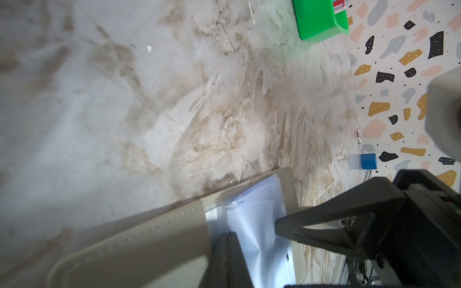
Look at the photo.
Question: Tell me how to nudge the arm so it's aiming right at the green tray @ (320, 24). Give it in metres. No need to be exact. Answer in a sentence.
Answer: Shift 0.11m right and 0.13m up.

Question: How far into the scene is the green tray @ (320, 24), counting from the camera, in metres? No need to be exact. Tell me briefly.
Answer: 0.19m or so.

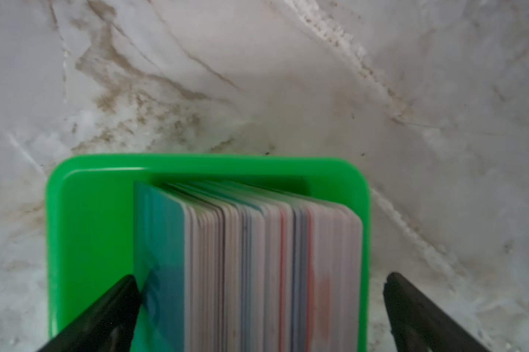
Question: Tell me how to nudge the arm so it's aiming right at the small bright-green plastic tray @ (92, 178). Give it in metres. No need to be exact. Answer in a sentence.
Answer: Shift 0.05m left and 0.05m up.

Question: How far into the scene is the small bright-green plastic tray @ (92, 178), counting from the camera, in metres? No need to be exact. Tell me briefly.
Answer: 0.07m or so.

